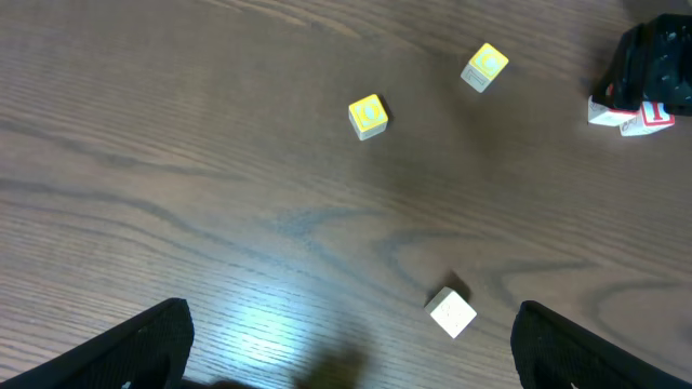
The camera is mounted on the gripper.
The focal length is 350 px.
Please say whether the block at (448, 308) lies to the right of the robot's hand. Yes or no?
Yes.
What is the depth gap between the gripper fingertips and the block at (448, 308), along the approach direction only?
Roughly 16.4 cm.
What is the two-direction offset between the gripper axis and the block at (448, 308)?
Right 8.8 cm / down 15.5 cm.
